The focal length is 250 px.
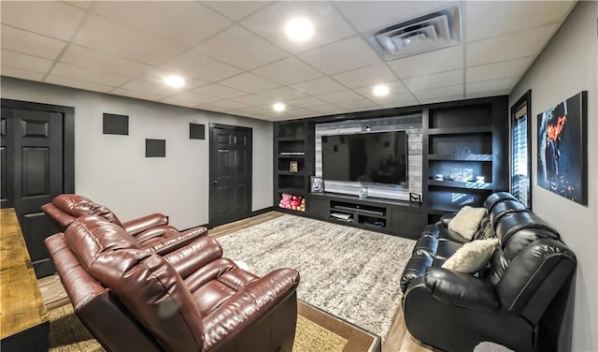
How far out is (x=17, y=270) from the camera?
1.18 m

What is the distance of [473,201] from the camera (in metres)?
3.97

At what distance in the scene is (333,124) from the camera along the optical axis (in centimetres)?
552

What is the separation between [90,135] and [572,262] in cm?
481

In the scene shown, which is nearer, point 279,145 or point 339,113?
point 339,113

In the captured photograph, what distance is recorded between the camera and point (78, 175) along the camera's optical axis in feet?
10.8

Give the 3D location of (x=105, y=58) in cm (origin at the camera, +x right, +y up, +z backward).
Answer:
(-170, 103, -222)

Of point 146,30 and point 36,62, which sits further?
point 36,62

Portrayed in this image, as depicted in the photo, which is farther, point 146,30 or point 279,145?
point 279,145

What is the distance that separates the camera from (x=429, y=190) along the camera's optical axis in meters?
4.24

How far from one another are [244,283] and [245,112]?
3.67 meters

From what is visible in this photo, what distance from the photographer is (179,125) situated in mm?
4367

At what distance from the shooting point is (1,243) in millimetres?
1558

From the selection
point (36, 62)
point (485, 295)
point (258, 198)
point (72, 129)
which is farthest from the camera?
point (258, 198)

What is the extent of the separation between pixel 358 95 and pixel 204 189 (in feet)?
10.6

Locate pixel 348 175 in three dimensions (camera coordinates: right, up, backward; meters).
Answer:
(1.00, 0.01, -5.15)

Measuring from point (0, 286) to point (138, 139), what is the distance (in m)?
3.23

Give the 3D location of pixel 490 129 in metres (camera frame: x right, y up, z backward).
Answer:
(2.74, 0.66, -3.63)

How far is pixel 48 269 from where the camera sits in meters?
3.05

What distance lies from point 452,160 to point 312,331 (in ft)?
11.2

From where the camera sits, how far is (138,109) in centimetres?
382

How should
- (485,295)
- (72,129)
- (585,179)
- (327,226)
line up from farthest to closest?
1. (327,226)
2. (72,129)
3. (485,295)
4. (585,179)

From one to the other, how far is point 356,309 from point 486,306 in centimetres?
104
